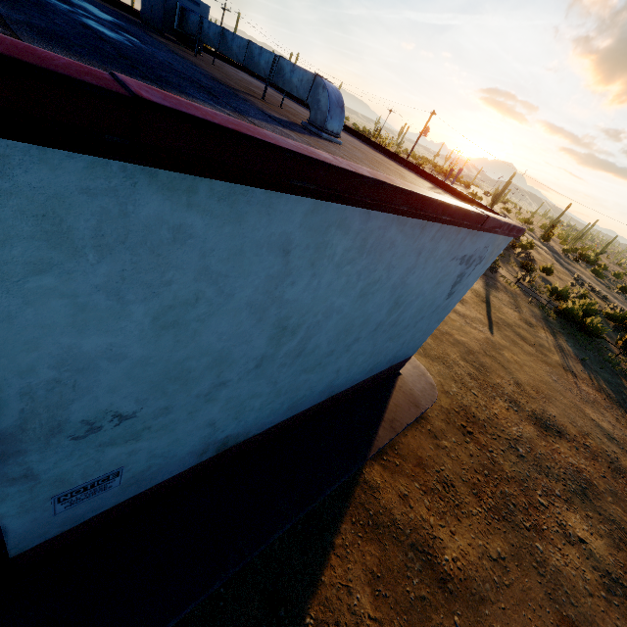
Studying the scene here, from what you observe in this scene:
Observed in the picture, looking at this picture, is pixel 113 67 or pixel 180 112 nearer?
pixel 180 112

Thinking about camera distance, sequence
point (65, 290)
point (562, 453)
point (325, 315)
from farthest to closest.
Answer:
1. point (562, 453)
2. point (325, 315)
3. point (65, 290)

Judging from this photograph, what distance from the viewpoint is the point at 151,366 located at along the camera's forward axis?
2471mm

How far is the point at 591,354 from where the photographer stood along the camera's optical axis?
817 inches

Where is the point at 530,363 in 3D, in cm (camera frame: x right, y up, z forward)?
(1034, -241, 1495)

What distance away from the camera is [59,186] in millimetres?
1342

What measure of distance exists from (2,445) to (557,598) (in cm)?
920

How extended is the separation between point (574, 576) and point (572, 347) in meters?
17.9

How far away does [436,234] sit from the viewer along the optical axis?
4273 millimetres

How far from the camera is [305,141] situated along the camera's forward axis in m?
3.68

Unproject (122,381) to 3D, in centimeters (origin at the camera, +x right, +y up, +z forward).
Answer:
(-145, -52, 238)

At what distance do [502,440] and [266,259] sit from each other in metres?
9.92

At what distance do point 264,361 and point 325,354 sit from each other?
1318mm

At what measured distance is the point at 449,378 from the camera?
1074cm

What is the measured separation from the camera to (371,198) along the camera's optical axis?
2.65 meters

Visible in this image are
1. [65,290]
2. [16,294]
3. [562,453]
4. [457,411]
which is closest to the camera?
[16,294]

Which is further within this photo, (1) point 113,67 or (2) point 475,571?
(2) point 475,571

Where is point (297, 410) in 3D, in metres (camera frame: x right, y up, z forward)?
(-0.30, -1.79, 5.74)

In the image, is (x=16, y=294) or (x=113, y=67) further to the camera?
(x=113, y=67)

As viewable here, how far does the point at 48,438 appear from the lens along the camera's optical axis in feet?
7.53

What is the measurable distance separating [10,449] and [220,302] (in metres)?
1.71

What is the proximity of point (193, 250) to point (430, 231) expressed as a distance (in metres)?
3.18

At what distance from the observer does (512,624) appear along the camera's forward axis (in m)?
5.38
